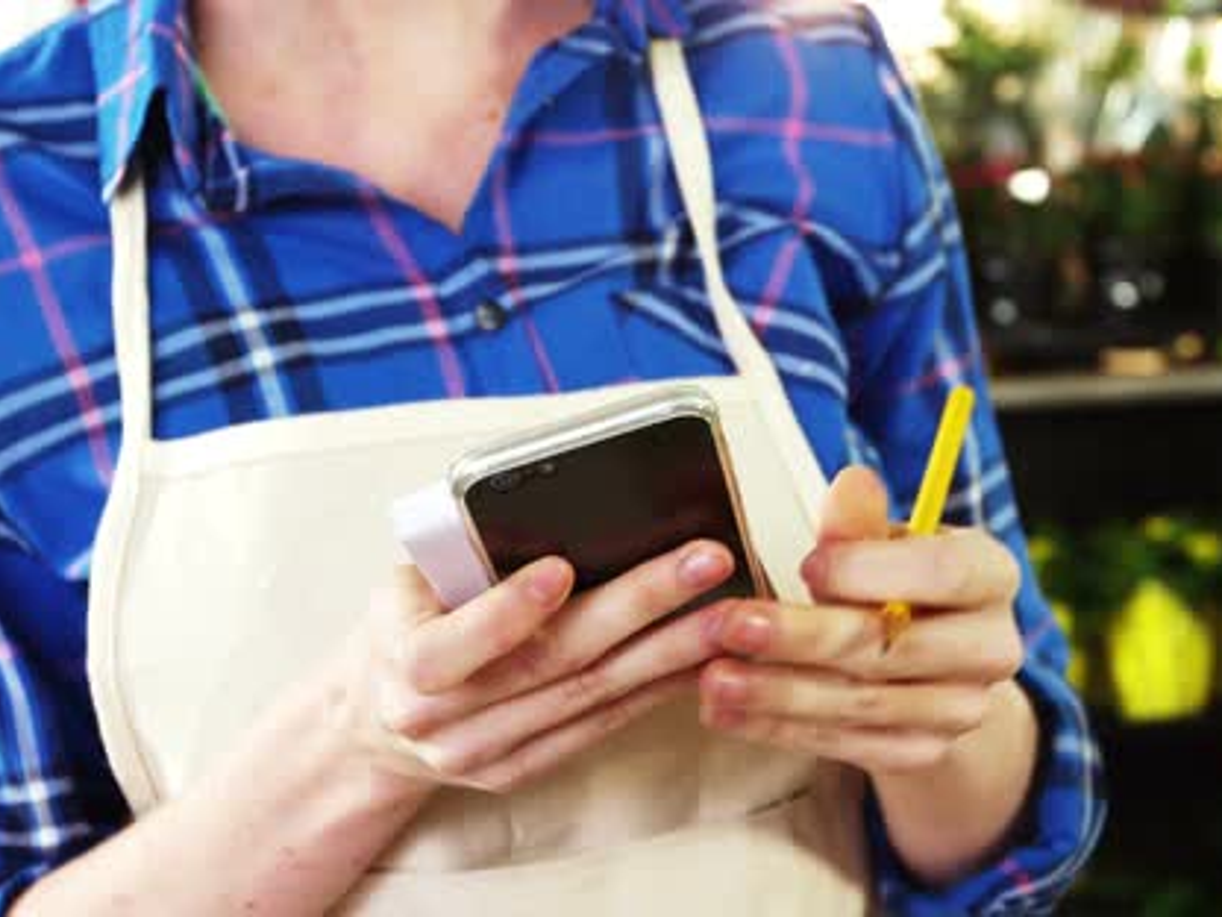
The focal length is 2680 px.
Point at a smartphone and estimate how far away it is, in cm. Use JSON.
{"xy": [609, 492], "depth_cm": 70.8}
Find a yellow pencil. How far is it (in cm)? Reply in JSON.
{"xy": [932, 492], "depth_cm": 72.9}
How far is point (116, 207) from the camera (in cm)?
78.1
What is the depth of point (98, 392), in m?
0.776
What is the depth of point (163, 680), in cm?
76.9
